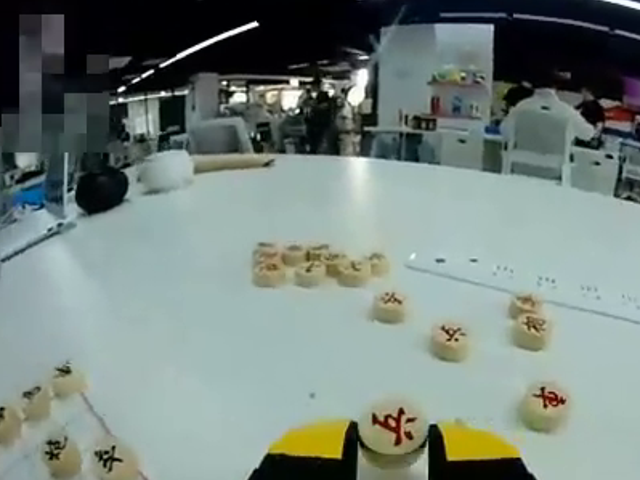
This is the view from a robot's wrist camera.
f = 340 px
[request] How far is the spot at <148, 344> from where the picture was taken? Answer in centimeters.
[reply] The depth is 22.0 centimeters.
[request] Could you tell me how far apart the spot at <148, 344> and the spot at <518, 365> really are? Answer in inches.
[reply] approx 9.9 inches
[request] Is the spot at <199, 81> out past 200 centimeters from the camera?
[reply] Yes.
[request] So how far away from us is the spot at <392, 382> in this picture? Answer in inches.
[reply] 6.8 inches from the camera.
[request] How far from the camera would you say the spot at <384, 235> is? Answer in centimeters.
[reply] Looks like 38.9 centimeters.
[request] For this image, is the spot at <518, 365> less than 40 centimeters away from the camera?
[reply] Yes.
